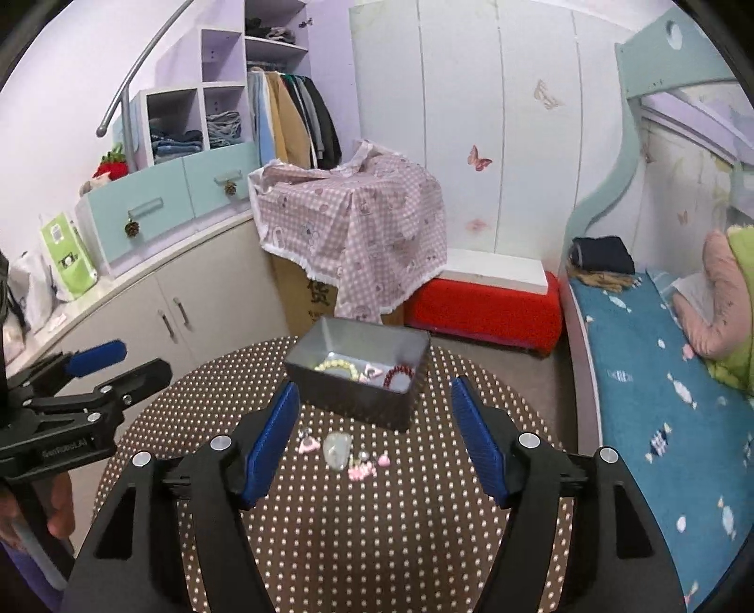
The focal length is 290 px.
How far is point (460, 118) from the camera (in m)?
1.155
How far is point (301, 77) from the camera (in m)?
1.089
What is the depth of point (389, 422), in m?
0.292
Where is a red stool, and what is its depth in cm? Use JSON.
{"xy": [475, 311], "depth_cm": 131.1}
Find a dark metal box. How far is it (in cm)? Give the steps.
Position in the image: (359, 343)
Endpoints: (346, 416), (365, 323)
Size in pixels = √((365 - 346)² + (416 - 323)²) = 95 px
Real size ≈ 11.5 cm
Distance = focal length × real size / size in pixels = 290 × 11.5 / 95 = 35.1 cm
